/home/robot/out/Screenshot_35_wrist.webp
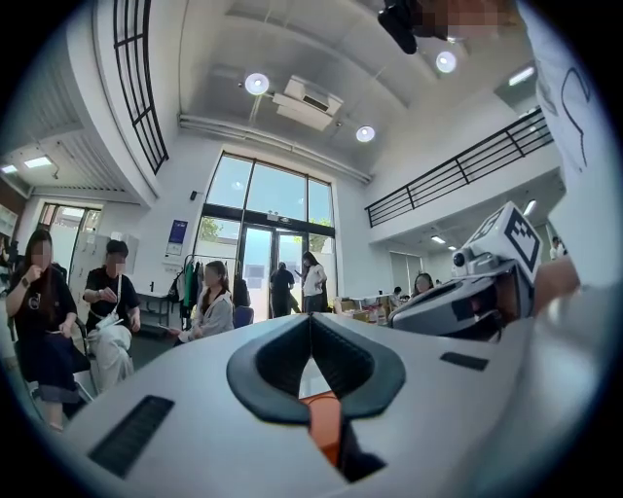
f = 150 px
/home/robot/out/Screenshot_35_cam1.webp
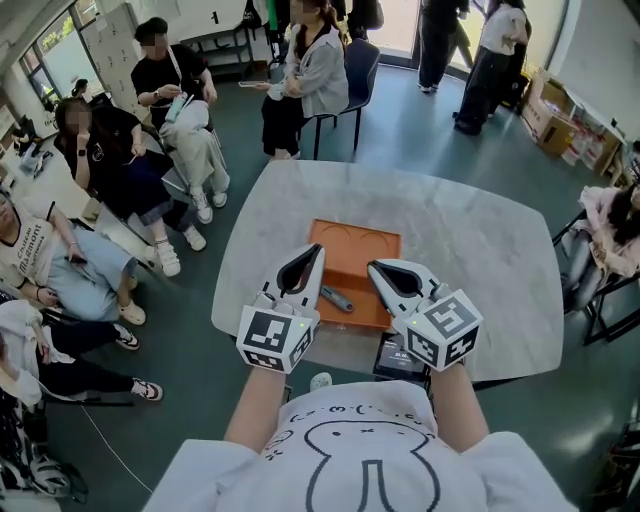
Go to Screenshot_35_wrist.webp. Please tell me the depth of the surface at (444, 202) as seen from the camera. About 2.68 metres.
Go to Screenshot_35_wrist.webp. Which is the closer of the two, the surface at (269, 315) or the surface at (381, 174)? The surface at (269, 315).
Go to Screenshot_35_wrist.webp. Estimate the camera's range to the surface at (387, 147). About 4.07 metres.
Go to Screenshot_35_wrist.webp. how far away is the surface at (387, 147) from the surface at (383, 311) About 5.11 metres.
